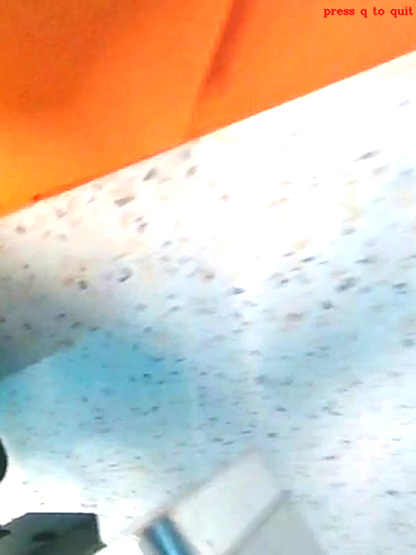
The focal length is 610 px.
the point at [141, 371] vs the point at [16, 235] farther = The point at [141, 371].
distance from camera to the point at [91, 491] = 21.4 cm.
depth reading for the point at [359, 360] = 16.7 cm.
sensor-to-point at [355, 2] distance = 10.1 cm.
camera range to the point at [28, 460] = 20.0 cm.
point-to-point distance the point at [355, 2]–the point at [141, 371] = 10.7 cm.
